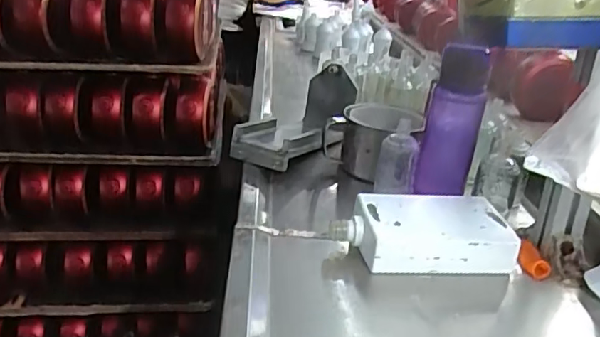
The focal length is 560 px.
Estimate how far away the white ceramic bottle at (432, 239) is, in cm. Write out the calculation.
Edges: (345, 232), (519, 237)
True size ≈ 20.8 cm
Size in the image = √((519 − 345)² + (237 − 232)²) = 174 px
Depth = focal length × true size ÷ size in the image = 560 × 20.8 ÷ 174 = 66.9 cm
